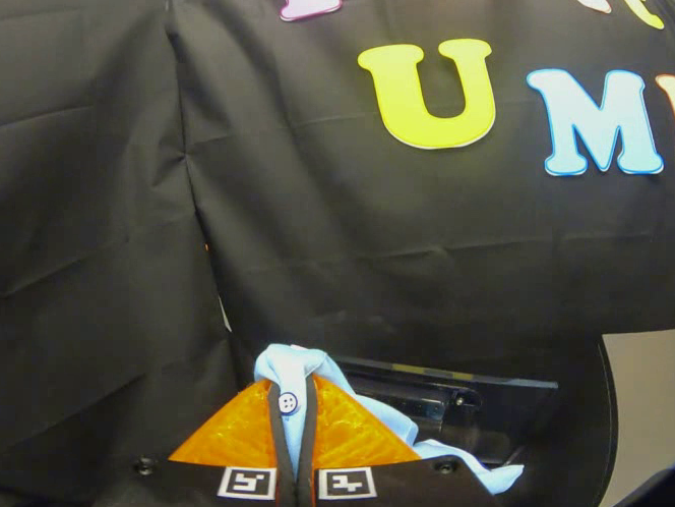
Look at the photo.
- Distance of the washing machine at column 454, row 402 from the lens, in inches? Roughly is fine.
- I'd estimate 13in.
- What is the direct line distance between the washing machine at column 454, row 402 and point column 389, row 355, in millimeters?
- It's about 602mm.
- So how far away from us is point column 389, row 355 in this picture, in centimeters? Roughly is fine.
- Point column 389, row 355 sits about 90cm away.
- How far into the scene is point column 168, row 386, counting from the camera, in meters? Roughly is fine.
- Looks like 0.68m.
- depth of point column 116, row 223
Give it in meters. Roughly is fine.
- Roughly 0.59m from the viewpoint.
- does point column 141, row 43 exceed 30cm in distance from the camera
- Yes.
